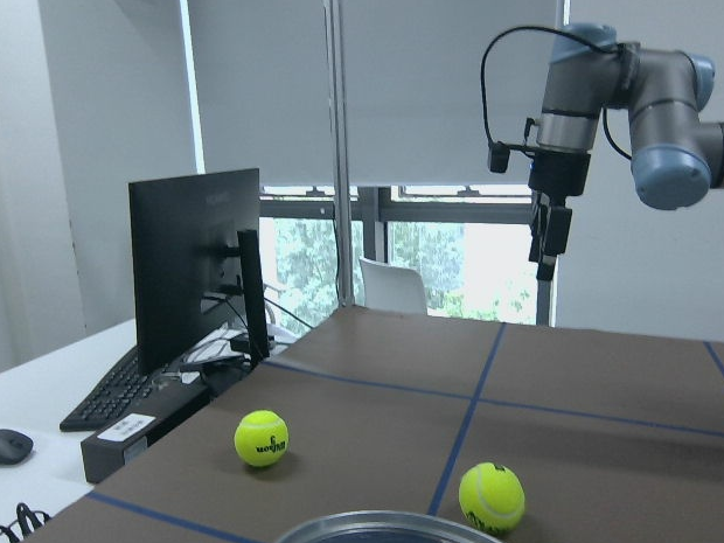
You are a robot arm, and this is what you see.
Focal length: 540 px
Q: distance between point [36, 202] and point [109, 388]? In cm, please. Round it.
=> It comes to 127 centimeters.
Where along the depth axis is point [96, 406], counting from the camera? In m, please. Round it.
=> Around 1.05 meters.
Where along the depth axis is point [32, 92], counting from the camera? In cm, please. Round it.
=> Approximately 195 centimeters.
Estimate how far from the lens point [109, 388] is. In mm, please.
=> It's 1130 millimeters away.
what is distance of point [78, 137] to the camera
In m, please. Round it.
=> Its depth is about 2.05 meters.
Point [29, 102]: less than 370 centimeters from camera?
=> yes
